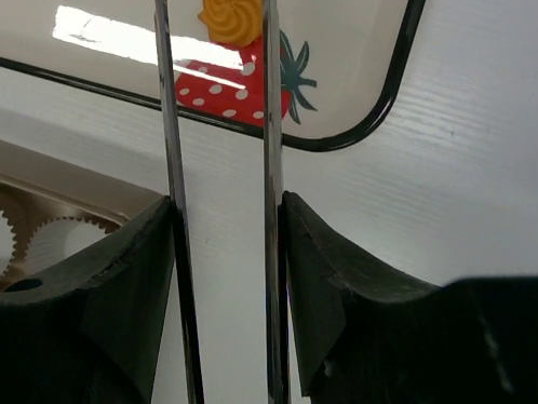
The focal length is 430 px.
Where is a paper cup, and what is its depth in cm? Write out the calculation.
Location: (58, 239)
Endpoints: (26, 257), (90, 221)
Size in pixels = √((90 - 26)² + (257 - 221)²) = 73 px
Actual size ≈ 4.6 cm
Depth = focal length · actual size / size in pixels = 430 · 4.6 / 73 = 27.1 cm
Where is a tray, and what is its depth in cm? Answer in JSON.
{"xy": [63, 15], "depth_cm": 27.3}
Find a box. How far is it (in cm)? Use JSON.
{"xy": [51, 188], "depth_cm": 23.6}
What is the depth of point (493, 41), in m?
0.241
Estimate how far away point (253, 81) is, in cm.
26.1
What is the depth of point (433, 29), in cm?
24.4
